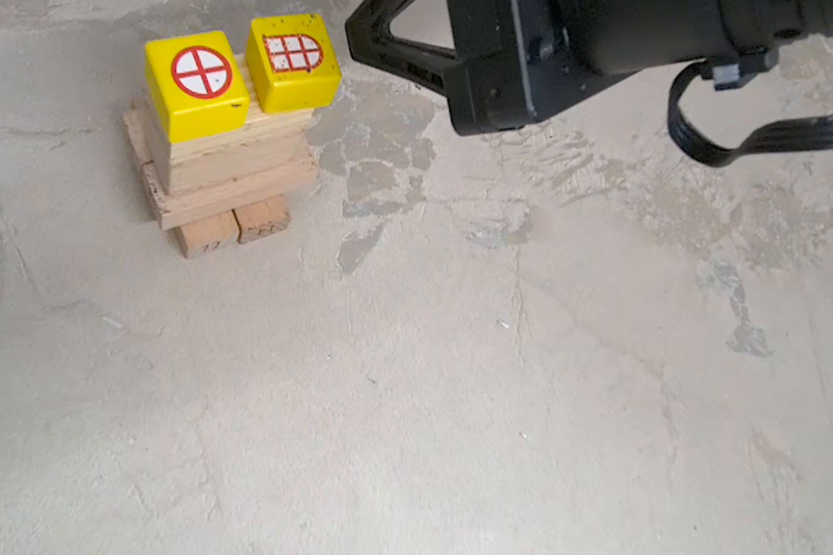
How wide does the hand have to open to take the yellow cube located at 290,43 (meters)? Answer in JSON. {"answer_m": 0.033}
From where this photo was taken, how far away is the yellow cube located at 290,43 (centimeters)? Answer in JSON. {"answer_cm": 24.6}
